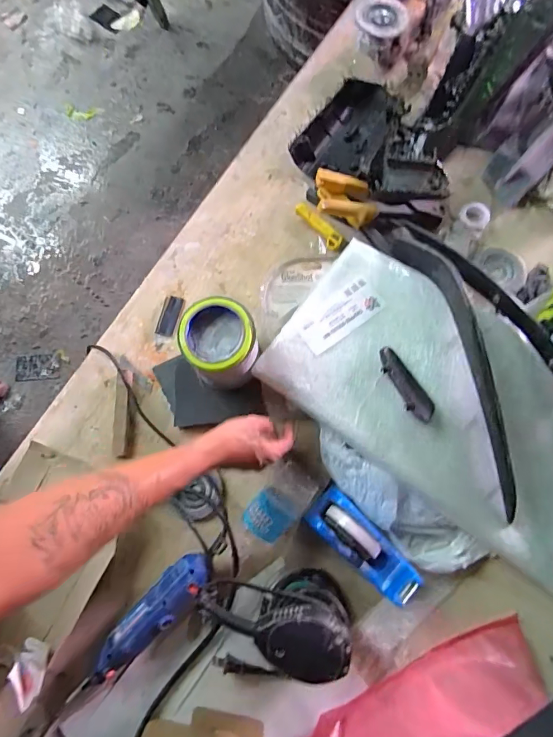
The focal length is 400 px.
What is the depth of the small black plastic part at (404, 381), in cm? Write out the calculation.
Edges: (380, 349), (430, 422)
Physical size parallel to the image plane ≈ 12.5 cm
Size in the image = √((430 - 380)² + (422 - 349)²) = 88 px
Distance from the camera = focal length · physical size / size in the image = 400 · 12.5 / 88 = 56.8 cm
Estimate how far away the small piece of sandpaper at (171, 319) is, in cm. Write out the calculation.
Edges: (176, 296), (163, 337)
Physical size parallel to the image plane ≈ 7.3 cm
Size in the image = √((176 - 163)² + (337 - 296)²) = 43 px
Distance from the camera = focal length · physical size / size in the image = 400 · 7.3 / 43 = 67.9 cm
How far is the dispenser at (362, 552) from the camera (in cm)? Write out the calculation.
Edges: (315, 497), (413, 596)
Physical size parallel to the image plane ≈ 19.0 cm
Size in the image = √((413 - 315)² + (596 - 497)²) = 139 px
Distance from the camera = focal length · physical size / size in the image = 400 · 19.0 / 139 = 54.7 cm
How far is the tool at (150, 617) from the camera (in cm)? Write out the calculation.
Edges: (206, 558), (93, 681)
Physical size parallel to the image plane ≈ 22.6 cm
Size in the image = √((206 - 93)² + (681 - 558)²) = 167 px
Distance from the camera = focal length · physical size / size in the image = 400 · 22.6 / 167 = 54.1 cm
